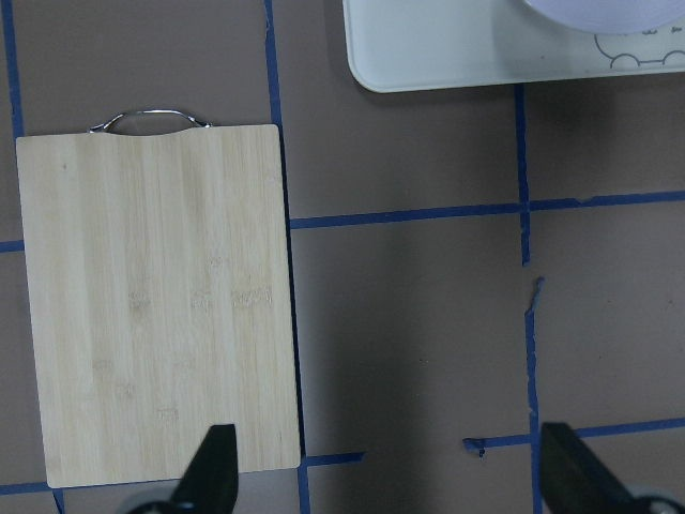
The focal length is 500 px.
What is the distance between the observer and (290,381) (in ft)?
1.581

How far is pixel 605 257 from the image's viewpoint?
1.652ft

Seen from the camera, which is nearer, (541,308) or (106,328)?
(106,328)

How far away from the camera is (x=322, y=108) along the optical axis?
18.93 inches

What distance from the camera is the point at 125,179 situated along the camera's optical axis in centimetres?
46.2

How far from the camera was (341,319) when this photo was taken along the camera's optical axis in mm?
493

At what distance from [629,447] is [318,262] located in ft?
1.247

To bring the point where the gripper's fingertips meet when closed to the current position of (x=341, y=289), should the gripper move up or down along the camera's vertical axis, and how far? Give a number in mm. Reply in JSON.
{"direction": "up", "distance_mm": 27}

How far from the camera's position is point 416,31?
481mm

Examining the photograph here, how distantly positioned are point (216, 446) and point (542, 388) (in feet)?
1.484

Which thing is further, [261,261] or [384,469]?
[384,469]

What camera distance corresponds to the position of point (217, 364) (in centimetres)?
47.6

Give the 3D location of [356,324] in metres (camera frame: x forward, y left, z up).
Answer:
(0.494, -0.012, -0.066)

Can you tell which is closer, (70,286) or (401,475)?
(70,286)

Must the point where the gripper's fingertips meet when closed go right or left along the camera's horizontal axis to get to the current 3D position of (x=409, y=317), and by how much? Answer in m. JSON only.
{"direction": "right", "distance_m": 0.052}

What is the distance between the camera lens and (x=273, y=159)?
0.470 metres

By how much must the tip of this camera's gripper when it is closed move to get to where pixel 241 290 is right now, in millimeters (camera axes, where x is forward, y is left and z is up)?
(313, 112, 27)

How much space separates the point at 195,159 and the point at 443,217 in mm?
245

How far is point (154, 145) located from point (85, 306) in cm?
16.5

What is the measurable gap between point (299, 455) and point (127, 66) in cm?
40.6

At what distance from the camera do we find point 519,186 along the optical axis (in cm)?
49.3

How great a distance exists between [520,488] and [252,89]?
486mm

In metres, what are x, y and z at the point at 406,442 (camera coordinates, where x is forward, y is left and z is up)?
(0.504, -0.062, -0.186)

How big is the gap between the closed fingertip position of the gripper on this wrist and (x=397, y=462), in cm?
37.7

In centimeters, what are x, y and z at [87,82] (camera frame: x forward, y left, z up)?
(46.5, 24.3, 16.5)
